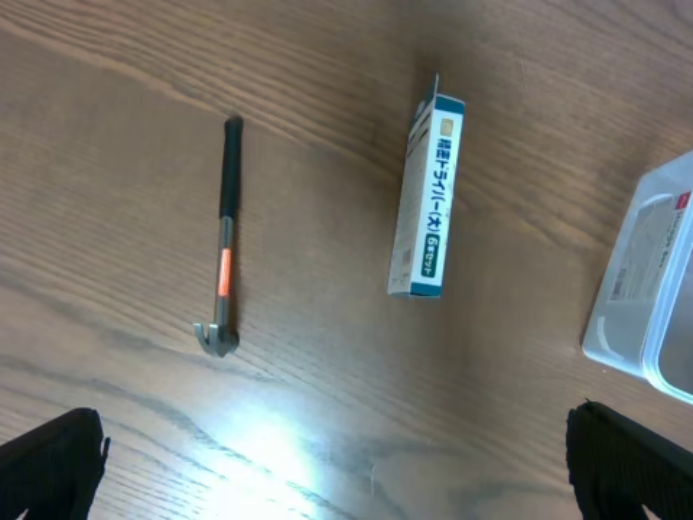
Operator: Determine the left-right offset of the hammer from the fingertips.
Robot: 3.1 inches to the left
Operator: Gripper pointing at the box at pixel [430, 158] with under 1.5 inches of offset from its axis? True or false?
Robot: False
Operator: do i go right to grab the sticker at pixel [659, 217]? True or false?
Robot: True
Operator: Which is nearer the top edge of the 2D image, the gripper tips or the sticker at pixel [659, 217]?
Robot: The sticker at pixel [659, 217]
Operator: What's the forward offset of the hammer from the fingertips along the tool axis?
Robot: 7.5 inches
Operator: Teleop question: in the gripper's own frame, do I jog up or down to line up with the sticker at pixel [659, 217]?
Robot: Down
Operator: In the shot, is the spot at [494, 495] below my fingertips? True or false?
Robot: True
